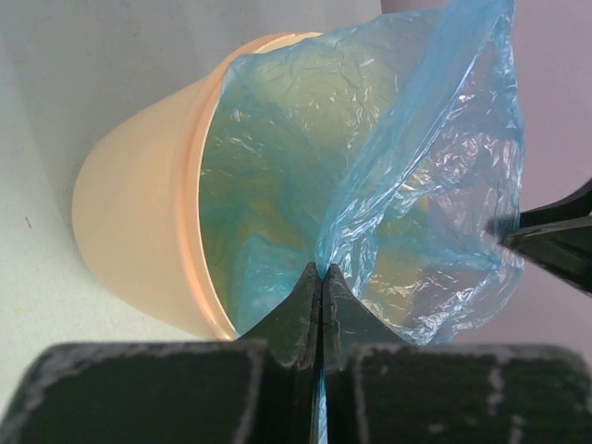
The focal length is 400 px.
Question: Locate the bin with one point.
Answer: <135, 231>

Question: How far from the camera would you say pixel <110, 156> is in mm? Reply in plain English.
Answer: Estimated at 312 millimeters.

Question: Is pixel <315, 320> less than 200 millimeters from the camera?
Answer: yes

